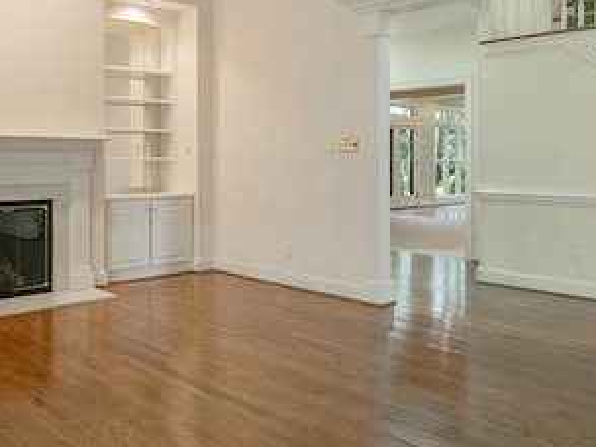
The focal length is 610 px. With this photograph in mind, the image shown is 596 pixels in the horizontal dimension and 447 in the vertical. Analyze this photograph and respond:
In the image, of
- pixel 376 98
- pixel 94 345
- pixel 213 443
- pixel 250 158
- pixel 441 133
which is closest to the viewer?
pixel 213 443

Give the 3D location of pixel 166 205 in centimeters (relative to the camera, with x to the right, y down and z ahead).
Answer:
(-141, -20, 637)

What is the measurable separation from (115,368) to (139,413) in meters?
0.68

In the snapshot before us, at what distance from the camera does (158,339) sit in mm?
4197

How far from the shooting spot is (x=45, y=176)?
5.24 m

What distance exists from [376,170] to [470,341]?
1.59 meters

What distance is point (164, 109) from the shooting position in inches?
265

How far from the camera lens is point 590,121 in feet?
19.6

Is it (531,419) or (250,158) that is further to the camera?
(250,158)

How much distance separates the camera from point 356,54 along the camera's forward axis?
5.31m

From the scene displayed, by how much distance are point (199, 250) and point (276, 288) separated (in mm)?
1166

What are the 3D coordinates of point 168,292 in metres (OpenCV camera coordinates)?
(-1.21, 0.63, 5.61)

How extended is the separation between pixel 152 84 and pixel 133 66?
0.30 m

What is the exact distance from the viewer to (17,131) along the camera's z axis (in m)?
5.08

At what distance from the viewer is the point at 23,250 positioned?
17.1ft

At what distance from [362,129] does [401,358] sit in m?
2.11

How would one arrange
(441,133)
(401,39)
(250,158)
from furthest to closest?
(441,133) → (401,39) → (250,158)

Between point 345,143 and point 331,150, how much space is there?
7.0 inches

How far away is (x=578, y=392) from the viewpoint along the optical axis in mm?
3545

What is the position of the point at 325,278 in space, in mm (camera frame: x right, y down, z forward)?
(224, 489, 5728)

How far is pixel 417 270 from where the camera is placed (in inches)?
279

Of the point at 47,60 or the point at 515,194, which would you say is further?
the point at 515,194
